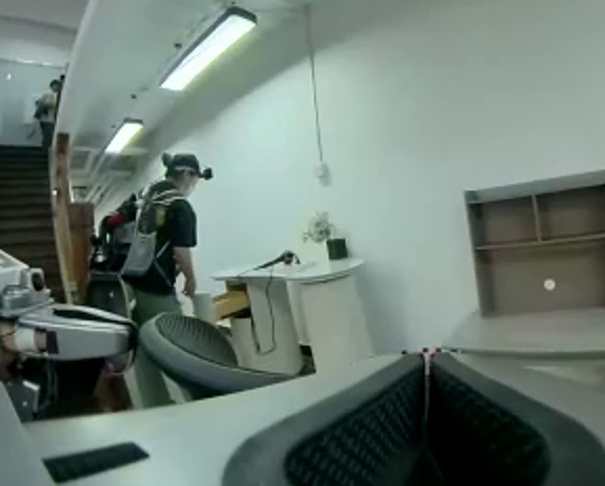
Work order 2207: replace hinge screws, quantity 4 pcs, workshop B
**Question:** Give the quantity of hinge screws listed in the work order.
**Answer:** 4 pcs

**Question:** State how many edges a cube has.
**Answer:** 12 edges

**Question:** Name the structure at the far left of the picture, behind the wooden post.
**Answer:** A staircase

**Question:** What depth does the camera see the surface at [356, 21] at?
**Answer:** ~6.0 feet

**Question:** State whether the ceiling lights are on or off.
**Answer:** On

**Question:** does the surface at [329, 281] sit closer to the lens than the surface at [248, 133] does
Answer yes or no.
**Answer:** yes

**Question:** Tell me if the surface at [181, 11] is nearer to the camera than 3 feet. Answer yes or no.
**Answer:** no

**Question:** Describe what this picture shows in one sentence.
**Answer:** A person wearing a dark cap and a backpack stands near a curved pale desk in a white-walled room, with a staircase at the left and dark, textured gripper parts in the foreground.

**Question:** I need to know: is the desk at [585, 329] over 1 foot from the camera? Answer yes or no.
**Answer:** yes

